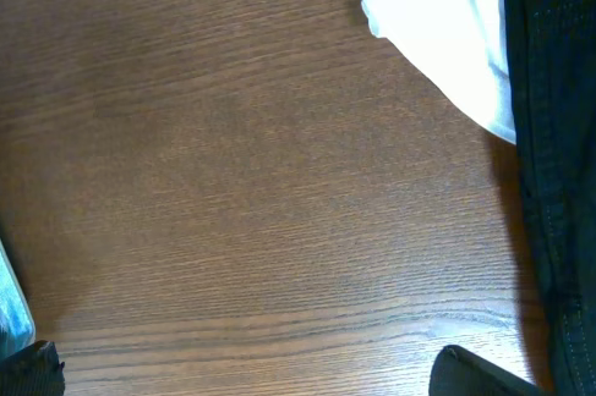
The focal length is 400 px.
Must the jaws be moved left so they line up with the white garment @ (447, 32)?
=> No
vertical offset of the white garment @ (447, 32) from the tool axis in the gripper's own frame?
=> Up 0.075 m
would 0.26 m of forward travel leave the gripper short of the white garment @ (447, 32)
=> No
